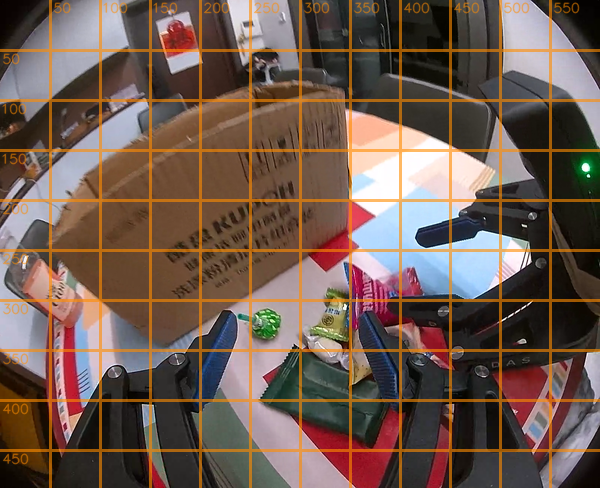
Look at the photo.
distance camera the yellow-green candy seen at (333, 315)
181 mm.
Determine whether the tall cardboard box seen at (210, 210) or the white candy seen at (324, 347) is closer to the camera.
The tall cardboard box.
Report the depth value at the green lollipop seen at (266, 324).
176 mm.
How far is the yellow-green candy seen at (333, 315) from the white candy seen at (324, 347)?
28 mm.
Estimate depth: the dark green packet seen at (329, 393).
145 mm.
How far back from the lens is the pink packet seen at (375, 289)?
169 mm.
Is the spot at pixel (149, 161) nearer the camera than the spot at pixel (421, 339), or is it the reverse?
The spot at pixel (421, 339).
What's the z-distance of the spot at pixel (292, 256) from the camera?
222 mm.
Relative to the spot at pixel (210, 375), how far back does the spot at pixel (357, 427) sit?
48 mm.
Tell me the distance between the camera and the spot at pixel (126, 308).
137 mm.
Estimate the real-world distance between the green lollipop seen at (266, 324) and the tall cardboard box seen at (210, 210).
97 mm.
